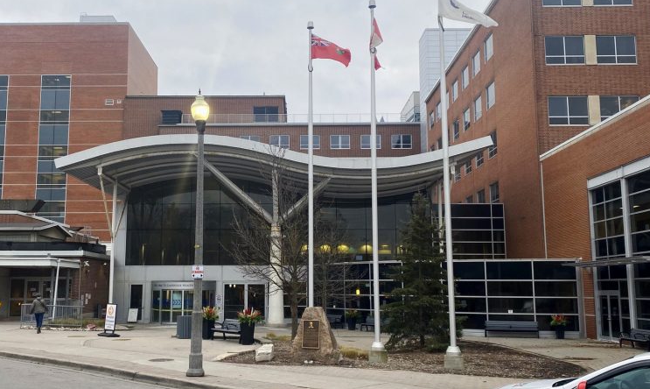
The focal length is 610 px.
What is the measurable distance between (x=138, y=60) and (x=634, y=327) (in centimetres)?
5265

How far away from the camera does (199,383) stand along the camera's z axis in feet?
42.9

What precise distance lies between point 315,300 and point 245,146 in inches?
350

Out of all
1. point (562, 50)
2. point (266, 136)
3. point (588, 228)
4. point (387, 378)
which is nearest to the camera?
point (387, 378)

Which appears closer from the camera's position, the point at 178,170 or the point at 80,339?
the point at 80,339

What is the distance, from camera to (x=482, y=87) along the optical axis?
4321cm

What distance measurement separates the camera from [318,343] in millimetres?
17407

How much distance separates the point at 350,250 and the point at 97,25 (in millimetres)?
36562

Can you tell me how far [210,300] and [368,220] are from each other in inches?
446

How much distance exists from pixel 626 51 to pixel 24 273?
37349mm

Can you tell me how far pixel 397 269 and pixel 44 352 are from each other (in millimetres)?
12144

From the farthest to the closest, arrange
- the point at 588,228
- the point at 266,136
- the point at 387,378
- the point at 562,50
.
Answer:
1. the point at 266,136
2. the point at 562,50
3. the point at 588,228
4. the point at 387,378

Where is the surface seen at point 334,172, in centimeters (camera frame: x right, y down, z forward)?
(50, -119, 3321)

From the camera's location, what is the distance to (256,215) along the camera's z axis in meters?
34.3

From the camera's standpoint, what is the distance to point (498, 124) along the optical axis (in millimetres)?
39890

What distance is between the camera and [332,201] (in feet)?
124

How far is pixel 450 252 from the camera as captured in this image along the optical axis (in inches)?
637

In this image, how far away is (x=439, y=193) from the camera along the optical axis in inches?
1437

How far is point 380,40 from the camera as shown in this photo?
18522 mm

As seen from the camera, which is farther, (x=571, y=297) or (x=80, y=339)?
(x=571, y=297)

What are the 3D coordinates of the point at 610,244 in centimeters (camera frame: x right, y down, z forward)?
(1235, 221, 2740)

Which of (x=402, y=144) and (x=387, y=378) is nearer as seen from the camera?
(x=387, y=378)

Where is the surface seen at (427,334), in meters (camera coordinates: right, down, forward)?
(3.31, 4.54, 20.06)
